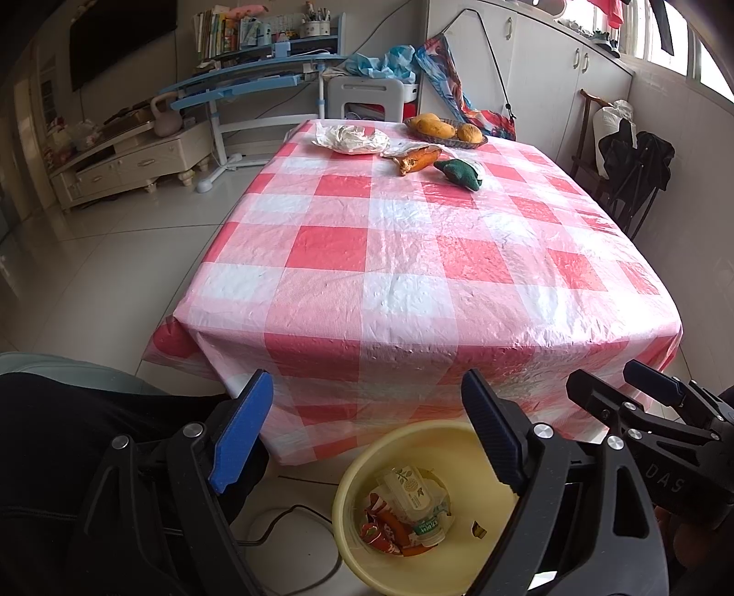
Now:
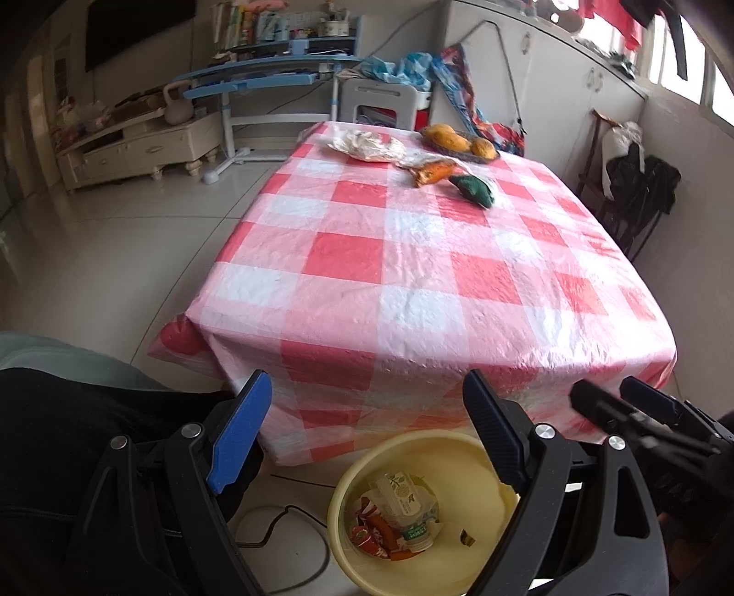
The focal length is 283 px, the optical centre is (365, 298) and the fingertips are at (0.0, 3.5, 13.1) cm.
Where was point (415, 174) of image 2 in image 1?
[399, 162]
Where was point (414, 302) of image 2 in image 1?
[398, 287]
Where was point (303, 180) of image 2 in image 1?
[287, 178]
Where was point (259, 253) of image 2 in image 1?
[244, 251]
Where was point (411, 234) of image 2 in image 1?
[396, 221]
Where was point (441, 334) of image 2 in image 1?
[427, 318]
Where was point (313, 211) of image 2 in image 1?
[297, 207]
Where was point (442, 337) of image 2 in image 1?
[429, 321]
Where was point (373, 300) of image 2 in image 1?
[356, 289]
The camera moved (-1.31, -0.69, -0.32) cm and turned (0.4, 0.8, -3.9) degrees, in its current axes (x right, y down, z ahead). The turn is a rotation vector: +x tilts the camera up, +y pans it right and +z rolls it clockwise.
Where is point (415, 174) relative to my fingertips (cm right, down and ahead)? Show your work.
Match in image 1: (399, 162)
Lens distortion: too large to triangulate
Depth by eye ~ 29.7 cm
Right of the camera ~ 5.7 cm
Down from the camera ~ -14.1 cm
Offset = (right, down, depth) - fingertips = (5.7, -14.1, 29.7) - (0.0, 3.5, 13.1) = (5.7, -17.6, 16.6) cm
Between the fingers? no
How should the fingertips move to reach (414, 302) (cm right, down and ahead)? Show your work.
Match in image 1: (398, 287)
Lens distortion: small
With the camera's turn undone = (398, 287) rotated by (-0.4, -0.8, 3.9) degrees = (395, 291)
Shift in x = 395 - 414 = -19 px
Pixels from centre = 395 - 365 = 30 px
Depth = (focal length * move right - pixels from centre * move ahead) / shift = (283 * (-1.31) - 30 * (-0.32)) / (-19) = (-370.73 - (-9.6)) / (-19) = -361.13 / (-19) = 19.0 cm
Right of the camera = (x - centre x) * depth / focal length = (414 - 365) * 19.0 / 283 = 3.3 cm
Down from the camera = (y - centre y) * depth / focal length = (302 - 298) * 19.0 / 283 = 0.3 cm
Offset = (right, down, depth) - fingertips = (3.3, 0.3, 19.0) - (0.0, 3.5, 13.1) = (3.3, -3.2, 5.9) cm
Between the fingers? no
